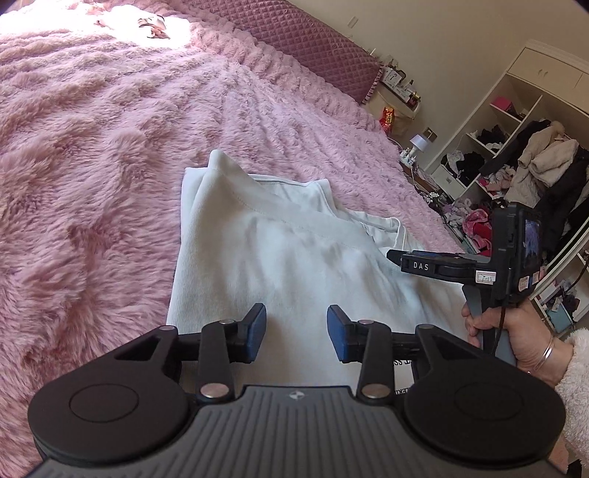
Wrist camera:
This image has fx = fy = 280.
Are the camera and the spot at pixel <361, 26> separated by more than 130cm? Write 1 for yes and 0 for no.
1

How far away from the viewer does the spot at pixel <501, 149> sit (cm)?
It's 191.2cm away.

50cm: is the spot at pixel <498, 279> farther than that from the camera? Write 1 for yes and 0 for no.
0

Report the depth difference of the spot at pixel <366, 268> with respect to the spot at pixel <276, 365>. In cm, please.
By about 13.0cm.

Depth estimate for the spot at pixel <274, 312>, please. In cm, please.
The spot at pixel <274, 312> sits about 16.8cm away.

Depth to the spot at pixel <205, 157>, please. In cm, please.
About 28.4cm.

